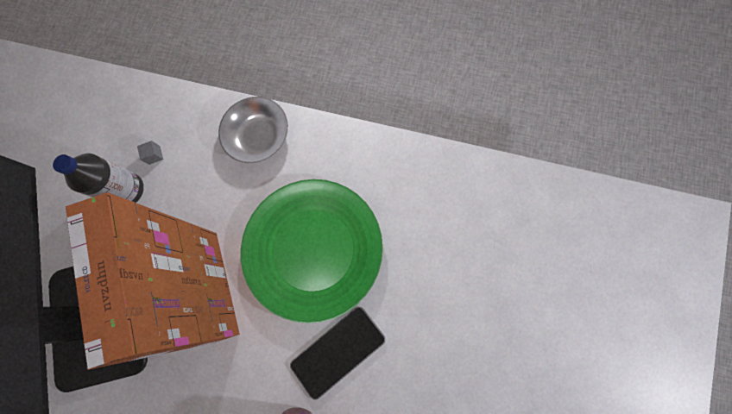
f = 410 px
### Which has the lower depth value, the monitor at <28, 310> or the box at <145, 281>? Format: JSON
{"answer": "box"}

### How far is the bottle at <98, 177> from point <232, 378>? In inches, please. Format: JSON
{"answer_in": 16.1}

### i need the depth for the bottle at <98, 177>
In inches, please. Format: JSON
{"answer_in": 27.4}

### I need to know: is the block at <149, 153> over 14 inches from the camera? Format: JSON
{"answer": true}

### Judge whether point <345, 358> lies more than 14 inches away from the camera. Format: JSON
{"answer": true}

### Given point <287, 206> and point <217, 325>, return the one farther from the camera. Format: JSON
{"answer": "point <287, 206>"}

